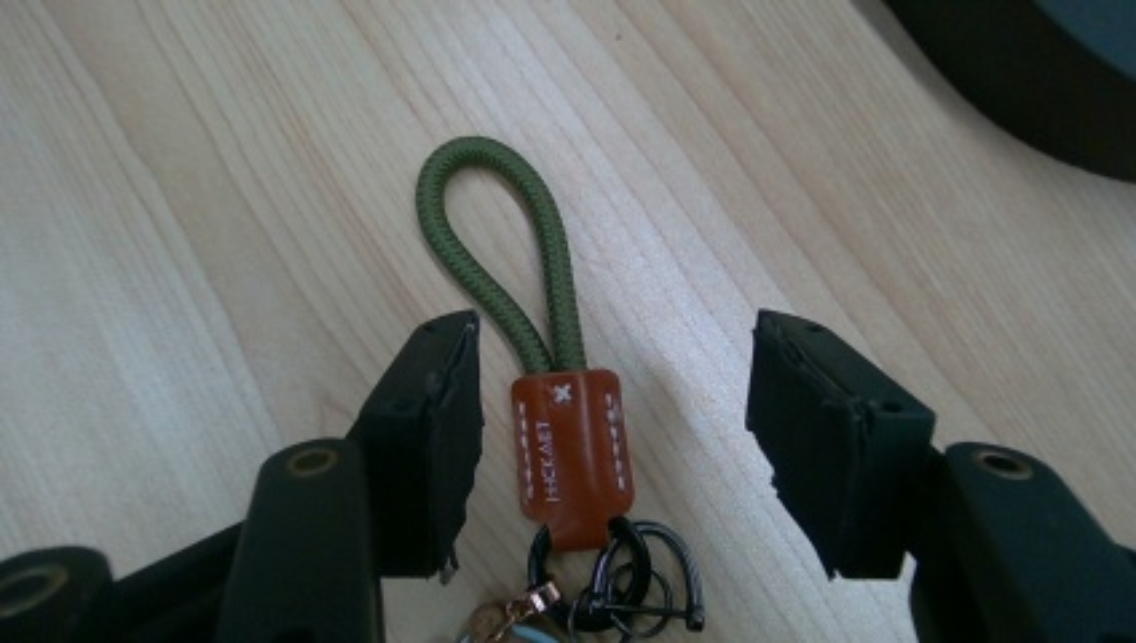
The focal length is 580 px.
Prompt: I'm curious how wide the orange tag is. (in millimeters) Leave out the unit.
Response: 25

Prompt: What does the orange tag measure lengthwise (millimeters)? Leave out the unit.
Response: 39

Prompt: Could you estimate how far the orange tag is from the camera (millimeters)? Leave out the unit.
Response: 129

